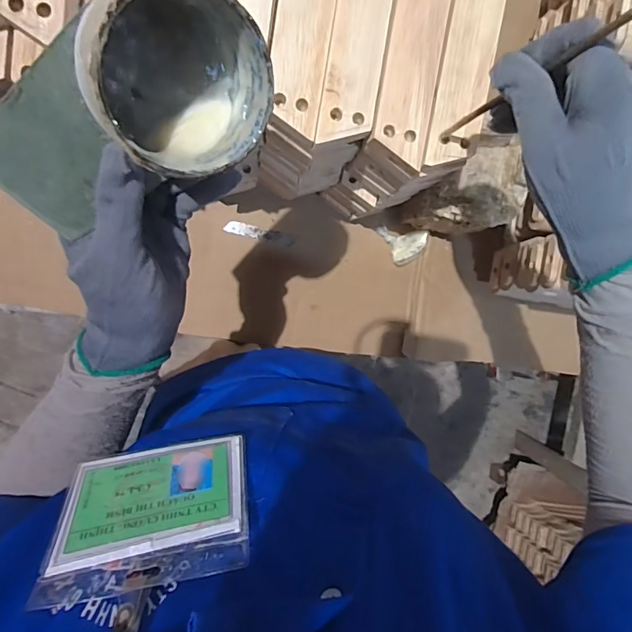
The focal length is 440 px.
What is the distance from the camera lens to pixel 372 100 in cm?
35.0

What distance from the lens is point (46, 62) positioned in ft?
0.67

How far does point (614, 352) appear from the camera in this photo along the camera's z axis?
0.27 m

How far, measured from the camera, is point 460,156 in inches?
14.22

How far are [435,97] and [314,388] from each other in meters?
0.28

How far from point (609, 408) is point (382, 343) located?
0.37m

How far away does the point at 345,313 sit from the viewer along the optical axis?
25.17 inches

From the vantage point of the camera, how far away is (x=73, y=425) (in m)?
0.31

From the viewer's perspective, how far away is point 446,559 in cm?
24.7

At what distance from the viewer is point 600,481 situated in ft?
1.04

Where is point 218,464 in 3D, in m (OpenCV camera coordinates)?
(-0.057, 0.088, 0.258)

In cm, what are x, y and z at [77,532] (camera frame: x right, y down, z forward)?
(-12.5, 11.4, 23.0)

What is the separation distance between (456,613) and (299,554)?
84 mm

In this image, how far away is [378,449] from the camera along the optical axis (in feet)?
1.04

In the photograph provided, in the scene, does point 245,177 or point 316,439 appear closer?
point 316,439

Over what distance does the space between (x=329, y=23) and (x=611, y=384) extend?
0.33 metres

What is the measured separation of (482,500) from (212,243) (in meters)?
1.37

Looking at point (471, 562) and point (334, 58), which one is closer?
point (471, 562)

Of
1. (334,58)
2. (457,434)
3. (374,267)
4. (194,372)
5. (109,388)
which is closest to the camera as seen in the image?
(109,388)

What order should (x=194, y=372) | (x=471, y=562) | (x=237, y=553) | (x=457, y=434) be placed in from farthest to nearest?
(x=457, y=434) → (x=194, y=372) → (x=471, y=562) → (x=237, y=553)

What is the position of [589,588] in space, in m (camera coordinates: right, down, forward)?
(0.162, 0.162, 0.259)

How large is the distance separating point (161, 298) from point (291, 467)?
13.1cm

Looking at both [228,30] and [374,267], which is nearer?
[228,30]
